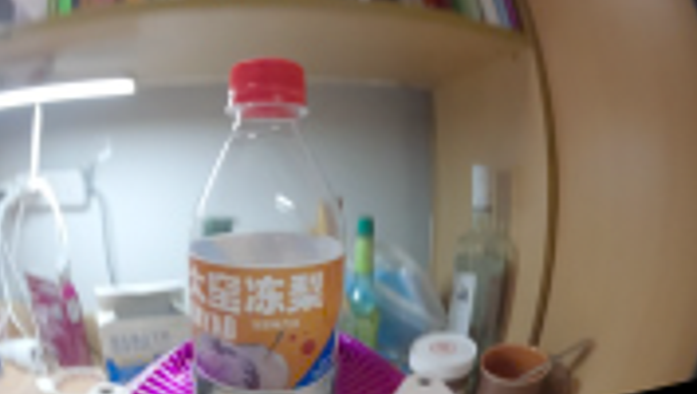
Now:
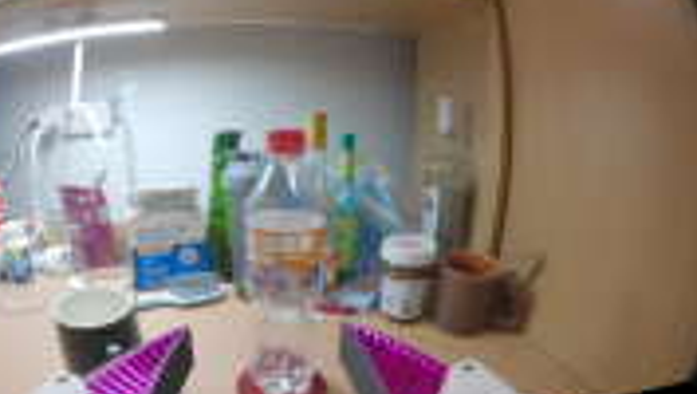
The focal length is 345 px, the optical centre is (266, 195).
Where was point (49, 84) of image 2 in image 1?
[14, 150]
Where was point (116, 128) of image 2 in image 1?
[91, 202]
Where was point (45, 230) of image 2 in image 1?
[14, 314]
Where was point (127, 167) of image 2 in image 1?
[105, 250]
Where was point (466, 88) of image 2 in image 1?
[500, 150]
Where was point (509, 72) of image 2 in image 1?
[552, 129]
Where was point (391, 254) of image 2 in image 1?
[423, 365]
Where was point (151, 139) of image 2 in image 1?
[130, 218]
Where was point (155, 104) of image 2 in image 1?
[134, 177]
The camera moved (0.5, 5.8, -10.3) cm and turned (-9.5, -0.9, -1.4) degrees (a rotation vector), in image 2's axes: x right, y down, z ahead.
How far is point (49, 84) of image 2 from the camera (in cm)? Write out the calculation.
Same point in image 1: (14, 150)
Lens distortion: too large to triangulate
Depth ≈ 68.3 cm
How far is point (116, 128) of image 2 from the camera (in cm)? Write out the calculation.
Same point in image 1: (91, 202)
Lens distortion: too large to triangulate
Depth ≈ 73.1 cm
